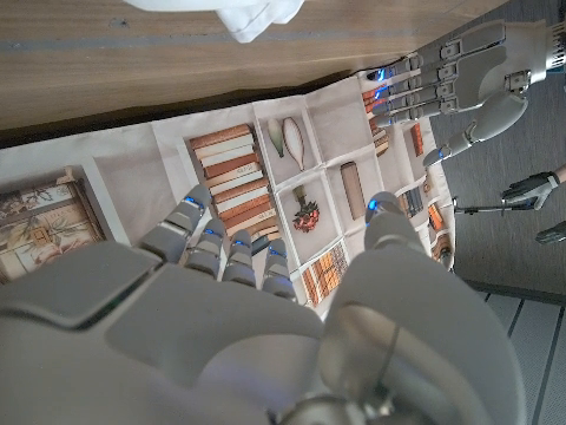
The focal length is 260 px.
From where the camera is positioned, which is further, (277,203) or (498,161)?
(498,161)

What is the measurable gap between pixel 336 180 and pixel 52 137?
0.619 metres

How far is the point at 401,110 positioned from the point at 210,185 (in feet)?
1.239

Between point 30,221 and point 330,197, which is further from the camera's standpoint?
point 330,197

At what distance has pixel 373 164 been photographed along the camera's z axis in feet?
2.667

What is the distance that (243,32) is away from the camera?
0.715ft

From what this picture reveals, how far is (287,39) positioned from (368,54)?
0.345 meters

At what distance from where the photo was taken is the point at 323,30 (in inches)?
16.57

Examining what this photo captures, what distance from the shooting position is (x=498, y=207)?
182.2 cm

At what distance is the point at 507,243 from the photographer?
1.936 m

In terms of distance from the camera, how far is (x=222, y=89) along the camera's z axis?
0.530 metres

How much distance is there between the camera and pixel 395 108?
0.426m

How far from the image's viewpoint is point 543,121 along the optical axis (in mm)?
1508

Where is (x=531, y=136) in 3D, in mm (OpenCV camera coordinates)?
(1544, -437, 1573)

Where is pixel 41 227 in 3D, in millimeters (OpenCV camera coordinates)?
(-360, 21, 404)

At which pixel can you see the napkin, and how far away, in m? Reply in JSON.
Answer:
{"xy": [241, 15], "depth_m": 0.202}

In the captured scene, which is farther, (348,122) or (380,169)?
(380,169)

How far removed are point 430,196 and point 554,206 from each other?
1323mm
